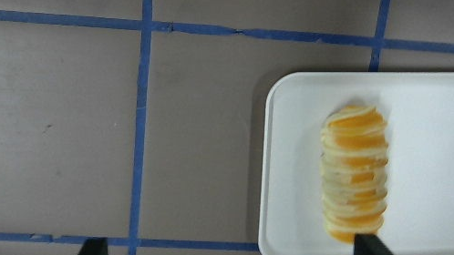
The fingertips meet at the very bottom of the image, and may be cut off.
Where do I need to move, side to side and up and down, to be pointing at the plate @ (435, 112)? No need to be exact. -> Jog 24 cm right and 1 cm up.
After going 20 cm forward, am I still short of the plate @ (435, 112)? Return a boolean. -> True
